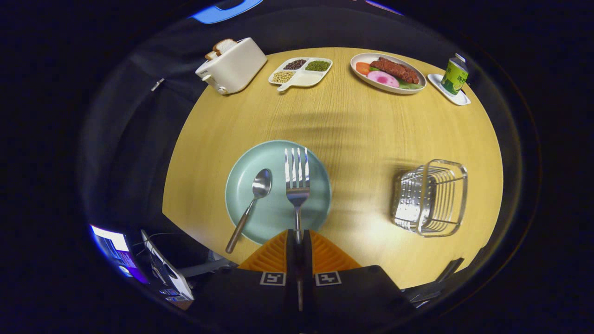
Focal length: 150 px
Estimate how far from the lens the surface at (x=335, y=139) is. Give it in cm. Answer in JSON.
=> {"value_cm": 27.3}
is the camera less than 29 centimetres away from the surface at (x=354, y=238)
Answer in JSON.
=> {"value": true}
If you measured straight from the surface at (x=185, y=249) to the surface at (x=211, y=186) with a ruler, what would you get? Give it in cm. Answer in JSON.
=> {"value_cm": 90.4}
